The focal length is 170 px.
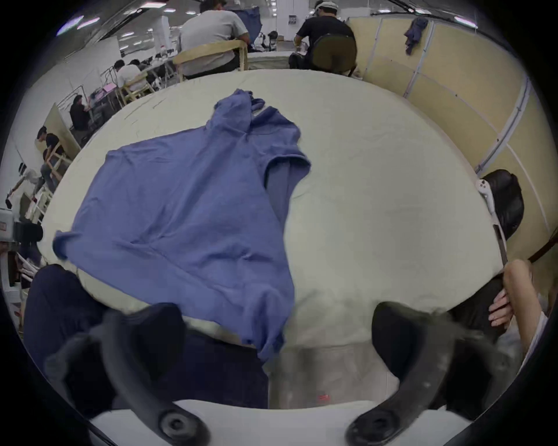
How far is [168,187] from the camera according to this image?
0.216 meters

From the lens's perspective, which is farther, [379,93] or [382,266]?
[379,93]

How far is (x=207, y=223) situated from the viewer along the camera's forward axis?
0.589 ft

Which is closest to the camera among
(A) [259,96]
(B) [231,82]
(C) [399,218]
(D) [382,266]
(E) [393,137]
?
(D) [382,266]

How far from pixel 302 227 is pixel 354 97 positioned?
531mm

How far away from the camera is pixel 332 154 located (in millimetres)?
243

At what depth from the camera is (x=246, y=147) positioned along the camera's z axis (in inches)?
9.85

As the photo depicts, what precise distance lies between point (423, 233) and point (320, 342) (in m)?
0.212

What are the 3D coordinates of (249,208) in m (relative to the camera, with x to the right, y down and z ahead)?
(-0.035, -0.018, 0.194)

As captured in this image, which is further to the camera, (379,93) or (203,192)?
(379,93)

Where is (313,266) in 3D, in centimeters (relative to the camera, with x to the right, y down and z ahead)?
(3.6, 4.5, 16.6)

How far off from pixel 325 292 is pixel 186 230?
0.171 meters

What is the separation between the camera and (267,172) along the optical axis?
8.90 inches

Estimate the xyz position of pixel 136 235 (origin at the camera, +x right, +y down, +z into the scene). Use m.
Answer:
(-0.205, 0.018, 0.178)

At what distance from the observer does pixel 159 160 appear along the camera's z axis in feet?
0.828

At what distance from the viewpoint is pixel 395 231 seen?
0.185 meters

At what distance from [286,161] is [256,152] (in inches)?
2.10

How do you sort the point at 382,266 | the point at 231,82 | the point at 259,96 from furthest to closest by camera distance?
1. the point at 231,82
2. the point at 259,96
3. the point at 382,266

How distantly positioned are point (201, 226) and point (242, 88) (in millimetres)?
523

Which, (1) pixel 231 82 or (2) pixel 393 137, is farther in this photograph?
(1) pixel 231 82

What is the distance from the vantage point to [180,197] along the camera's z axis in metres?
0.205

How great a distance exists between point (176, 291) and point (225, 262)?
0.068 meters

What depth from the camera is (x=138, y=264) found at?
159mm
